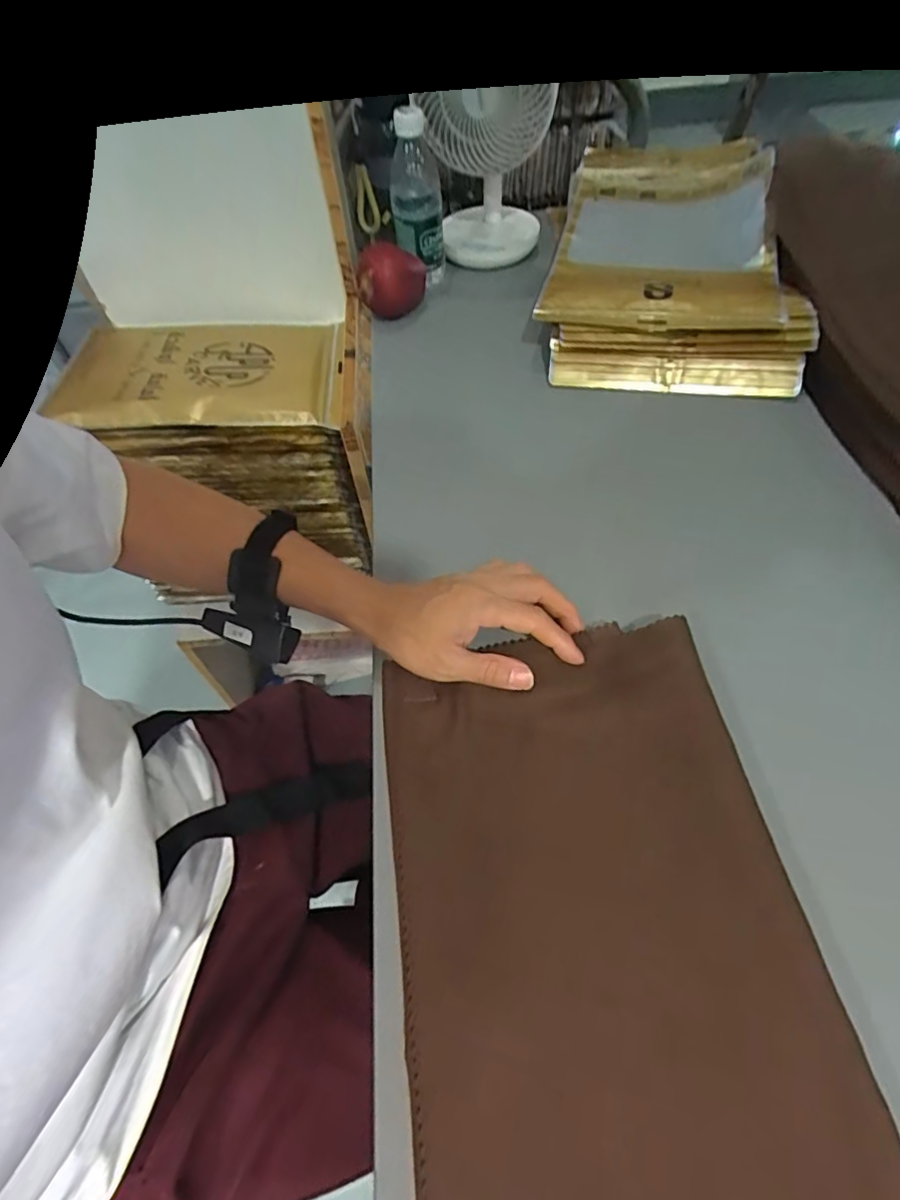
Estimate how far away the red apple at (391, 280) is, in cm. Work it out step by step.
Edge pixels: (386, 240), (386, 321)
Physical size ≈ 9.6 cm
Size in pixels = 321 - 240 = 81 px
Focal length ≈ 580 px
Depth = focal length × physical size / size in pixels = 580 × 9.6 / 81 = 68.7 cm
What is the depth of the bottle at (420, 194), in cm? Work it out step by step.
Edge pixels: (417, 106), (427, 283)
Physical size ≈ 21.1 cm
Size in pixels = √((427 - 417)² + (283 - 106)²) = 177 px
Depth = focal length × physical size / size in pixels = 580 × 21.1 / 177 = 69.1 cm
